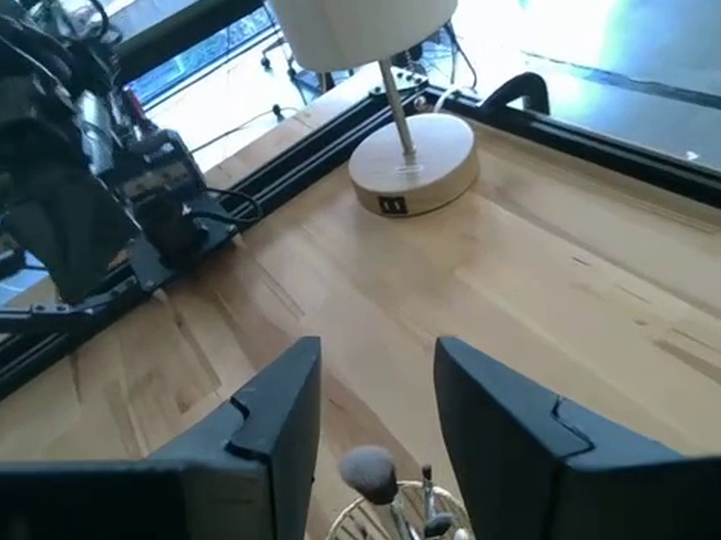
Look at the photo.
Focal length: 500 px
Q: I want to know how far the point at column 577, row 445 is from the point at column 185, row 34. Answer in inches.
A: 38.0 inches
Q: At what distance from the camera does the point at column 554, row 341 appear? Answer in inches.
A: 14.9 inches
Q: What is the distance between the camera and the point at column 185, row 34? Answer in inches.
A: 33.7 inches
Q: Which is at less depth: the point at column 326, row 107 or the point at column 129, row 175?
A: The point at column 129, row 175
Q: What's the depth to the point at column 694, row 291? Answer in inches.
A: 14.6 inches
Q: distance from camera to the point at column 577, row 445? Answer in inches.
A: 2.5 inches
